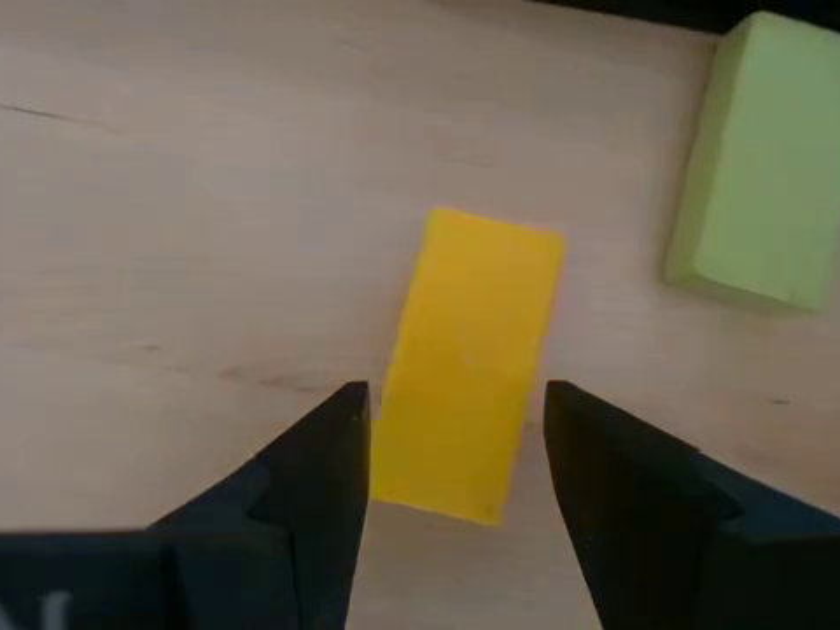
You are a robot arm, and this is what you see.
What is the two-direction offset between the gripper axis and the yellow block @ (466, 357)?
right by 2 mm, up by 6 mm
how far sideways is the light green block @ (774, 158) from the tool tip
right by 72 mm
How far in front of the tool tip does the yellow block @ (466, 357) sit along the gripper's axis, ignoring sideways offset?
roughly 13 mm
